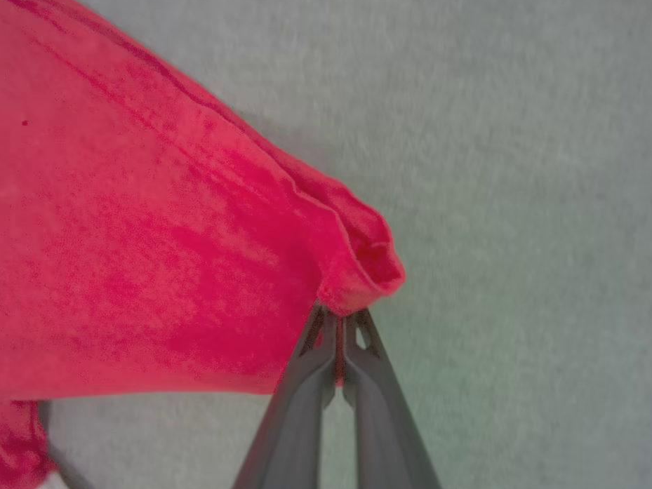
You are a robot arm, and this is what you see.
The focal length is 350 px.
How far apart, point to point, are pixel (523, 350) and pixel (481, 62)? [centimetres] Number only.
12.7
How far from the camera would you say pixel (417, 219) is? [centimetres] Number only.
14.8
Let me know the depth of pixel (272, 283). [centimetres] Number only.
14.2
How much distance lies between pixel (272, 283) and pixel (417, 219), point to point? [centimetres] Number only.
6.7
